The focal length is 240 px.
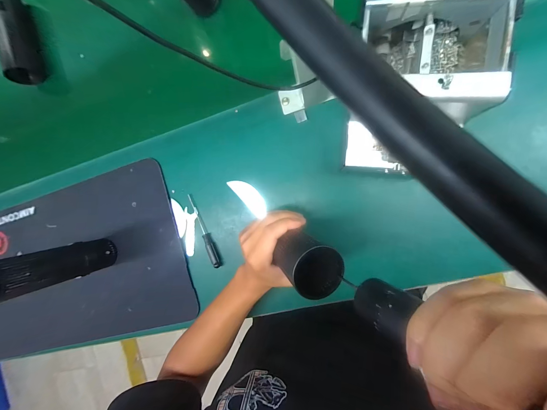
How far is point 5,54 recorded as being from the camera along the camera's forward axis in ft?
1.566

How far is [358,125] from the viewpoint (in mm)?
287

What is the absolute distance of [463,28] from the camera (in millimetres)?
243

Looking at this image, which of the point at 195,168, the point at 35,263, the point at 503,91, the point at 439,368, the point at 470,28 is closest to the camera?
the point at 439,368

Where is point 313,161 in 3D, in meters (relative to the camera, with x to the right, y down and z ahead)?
(0.064, -0.068, 0.381)

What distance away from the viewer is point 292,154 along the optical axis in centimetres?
39.1

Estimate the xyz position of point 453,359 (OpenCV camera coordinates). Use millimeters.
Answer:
(83, 71, 111)

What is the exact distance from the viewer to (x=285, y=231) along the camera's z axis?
0.906 ft

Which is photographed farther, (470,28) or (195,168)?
(195,168)

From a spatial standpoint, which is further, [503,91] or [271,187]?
[271,187]

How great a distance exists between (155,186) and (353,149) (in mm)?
330

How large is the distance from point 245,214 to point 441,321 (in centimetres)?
31.0

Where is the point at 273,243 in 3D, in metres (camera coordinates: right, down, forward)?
(-0.001, 0.043, 0.274)

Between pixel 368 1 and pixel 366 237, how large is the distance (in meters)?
0.288

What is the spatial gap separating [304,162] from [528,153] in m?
0.310

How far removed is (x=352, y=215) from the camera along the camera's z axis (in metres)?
0.379

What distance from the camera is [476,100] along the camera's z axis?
0.212 m

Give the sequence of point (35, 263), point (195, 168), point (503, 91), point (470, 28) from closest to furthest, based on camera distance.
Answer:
point (503, 91)
point (470, 28)
point (35, 263)
point (195, 168)

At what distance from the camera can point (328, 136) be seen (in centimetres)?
36.9

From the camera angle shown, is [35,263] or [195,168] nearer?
[35,263]

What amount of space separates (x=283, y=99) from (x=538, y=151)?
0.364 meters

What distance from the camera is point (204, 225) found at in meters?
0.412

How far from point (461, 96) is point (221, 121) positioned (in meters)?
0.321
